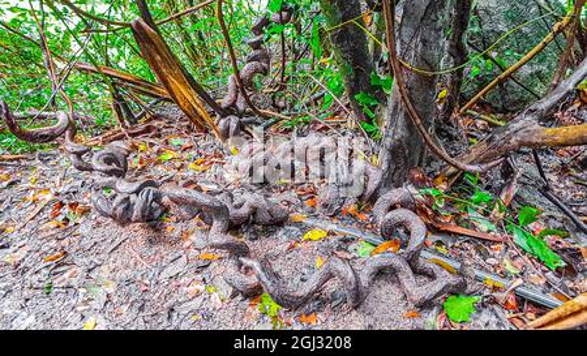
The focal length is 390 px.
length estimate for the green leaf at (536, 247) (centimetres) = 28
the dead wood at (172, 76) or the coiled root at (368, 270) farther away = dead wood
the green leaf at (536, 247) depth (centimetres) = 157
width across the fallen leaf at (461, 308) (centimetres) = 10
